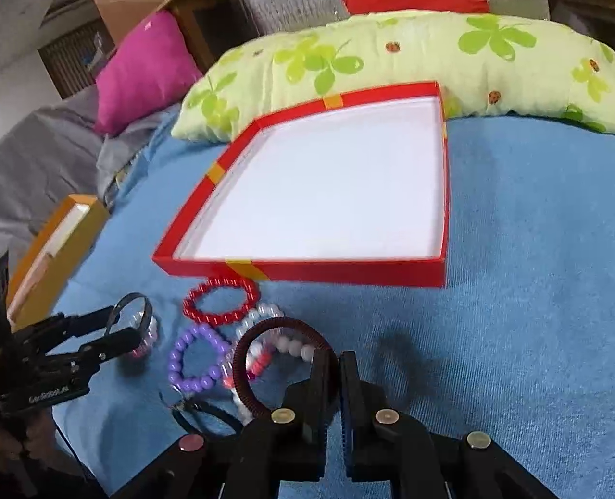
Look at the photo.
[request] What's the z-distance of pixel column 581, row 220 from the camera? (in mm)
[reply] approximately 155 mm
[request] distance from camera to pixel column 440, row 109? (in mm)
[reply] approximately 282 mm
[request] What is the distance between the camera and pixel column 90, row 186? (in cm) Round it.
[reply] approximately 65 cm
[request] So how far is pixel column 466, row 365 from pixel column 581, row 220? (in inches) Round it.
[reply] approximately 6 in
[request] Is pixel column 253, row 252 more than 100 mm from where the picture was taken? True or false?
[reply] true
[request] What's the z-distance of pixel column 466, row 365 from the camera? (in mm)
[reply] approximately 129 mm
